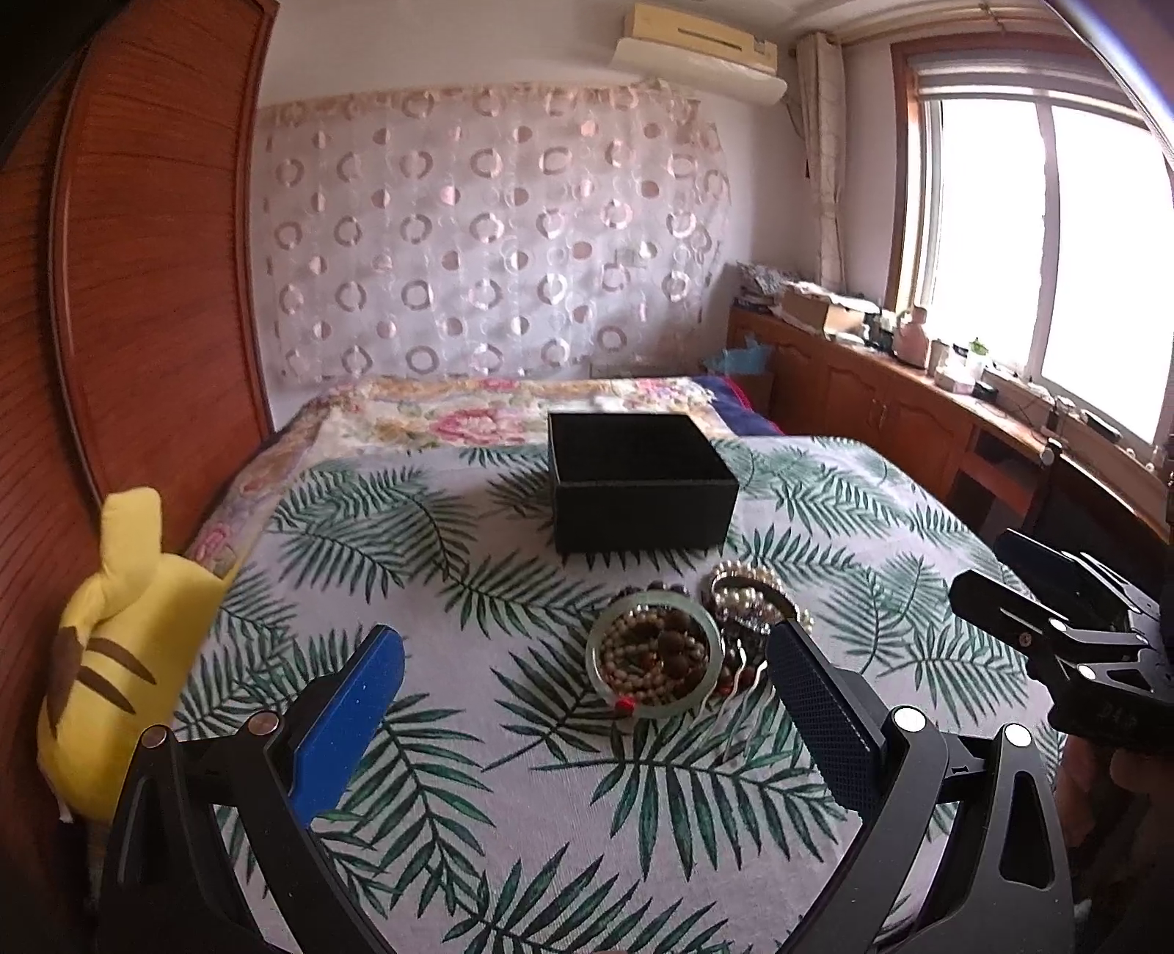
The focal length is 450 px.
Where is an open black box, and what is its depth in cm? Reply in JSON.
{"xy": [640, 489], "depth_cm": 29.0}
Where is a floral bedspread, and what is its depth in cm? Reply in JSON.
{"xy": [470, 419], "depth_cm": 124.3}
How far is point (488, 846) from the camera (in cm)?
14.5
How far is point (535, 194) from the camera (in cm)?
171.0
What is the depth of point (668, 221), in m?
1.88
